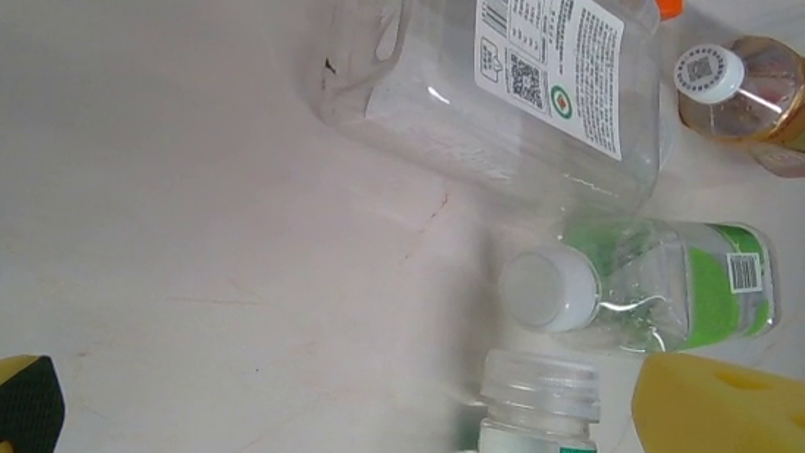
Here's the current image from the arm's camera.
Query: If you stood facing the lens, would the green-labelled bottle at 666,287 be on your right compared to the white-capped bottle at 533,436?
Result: no
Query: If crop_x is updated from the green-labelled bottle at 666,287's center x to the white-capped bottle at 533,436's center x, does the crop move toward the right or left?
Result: left
